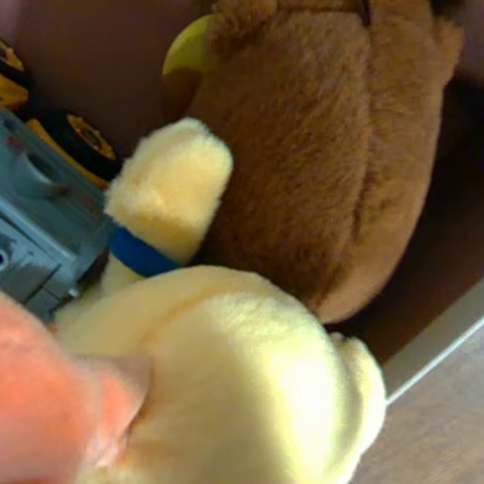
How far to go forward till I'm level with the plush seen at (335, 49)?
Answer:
about 0.051 m
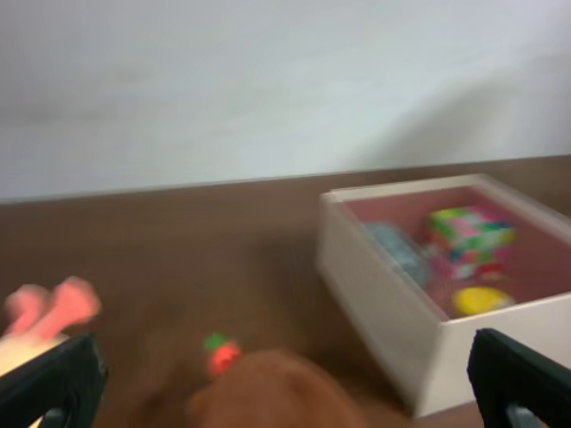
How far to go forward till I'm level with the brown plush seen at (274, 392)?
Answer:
about 0.061 m
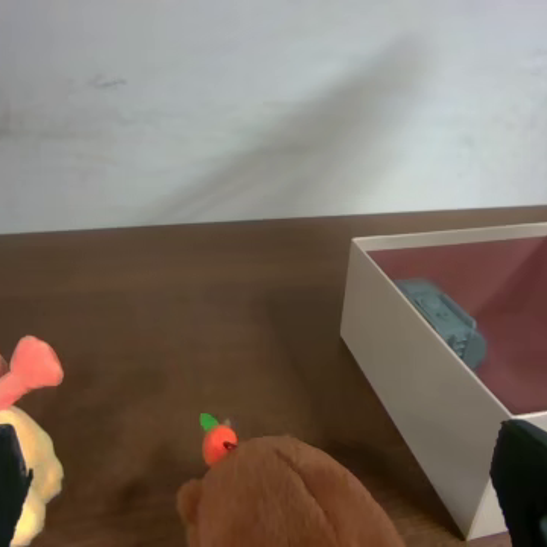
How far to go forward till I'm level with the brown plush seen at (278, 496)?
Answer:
about 0.061 m
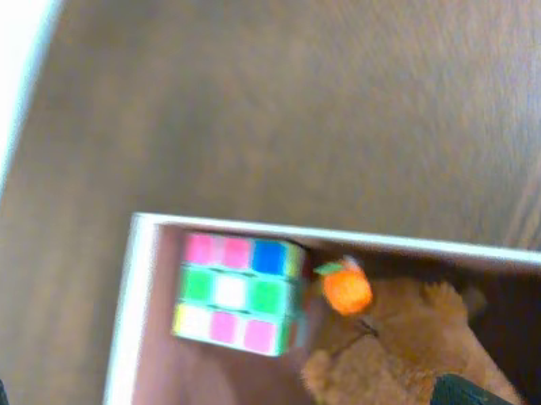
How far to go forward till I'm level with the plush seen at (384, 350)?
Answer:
about 0.062 m
